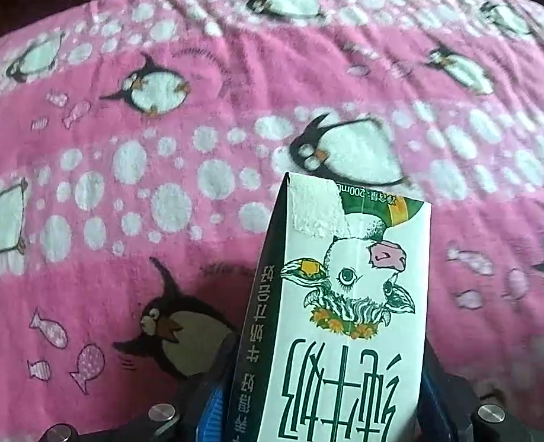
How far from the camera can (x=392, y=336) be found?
88mm

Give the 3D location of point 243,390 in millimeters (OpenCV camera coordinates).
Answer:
(-8, 42, 85)

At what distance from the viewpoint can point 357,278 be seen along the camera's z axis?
0.311 ft

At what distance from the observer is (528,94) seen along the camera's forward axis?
0.193 meters

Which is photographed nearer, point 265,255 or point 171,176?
point 265,255

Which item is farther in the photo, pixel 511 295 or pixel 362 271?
pixel 511 295

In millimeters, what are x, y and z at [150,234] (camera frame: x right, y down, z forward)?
(-53, 5, 152)

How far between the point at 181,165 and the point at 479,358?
6.18 inches

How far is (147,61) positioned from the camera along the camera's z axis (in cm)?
20.0

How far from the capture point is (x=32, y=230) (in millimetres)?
155

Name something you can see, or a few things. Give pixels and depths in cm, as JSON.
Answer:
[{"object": "pink penguin cloth", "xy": [94, 137], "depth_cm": 17.7}]

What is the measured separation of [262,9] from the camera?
221 millimetres

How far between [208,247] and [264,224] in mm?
25

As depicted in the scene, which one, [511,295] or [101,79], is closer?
[511,295]

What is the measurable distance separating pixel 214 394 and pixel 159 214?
0.303 ft

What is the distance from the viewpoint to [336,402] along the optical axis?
80mm

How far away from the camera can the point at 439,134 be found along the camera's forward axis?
0.573 feet

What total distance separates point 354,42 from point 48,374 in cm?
24.1
